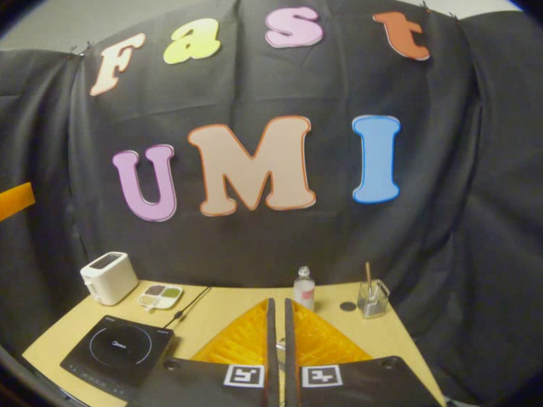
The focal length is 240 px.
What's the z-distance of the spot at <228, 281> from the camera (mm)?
about 830 mm
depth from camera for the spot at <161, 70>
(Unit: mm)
about 617 mm
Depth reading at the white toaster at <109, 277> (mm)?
about 659 mm
